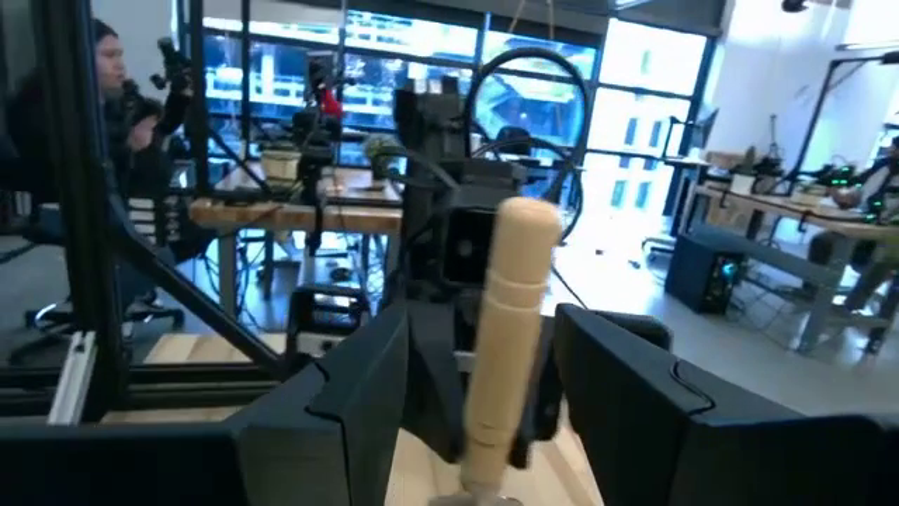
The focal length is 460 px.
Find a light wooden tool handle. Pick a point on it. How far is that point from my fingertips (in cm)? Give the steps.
Where the fingertips would meet: pixel (491, 329), depth ≈ 10.9 cm
Light wooden tool handle: pixel (528, 226), depth ≈ 10.9 cm
Ahead = object depth - fingertip depth = 10.9 - 10.9 = 0.0 cm
Right of the fingertips ≈ 0.9 cm
Down from the fingertips ≈ -2.4 cm
Straight-line distance = √(ahead² + right² + down²) = √(0.0² + 0.9² + (-2.4)²) = 2.6 cm
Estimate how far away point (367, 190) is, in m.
1.923
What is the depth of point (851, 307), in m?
2.931
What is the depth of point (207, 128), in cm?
157.4
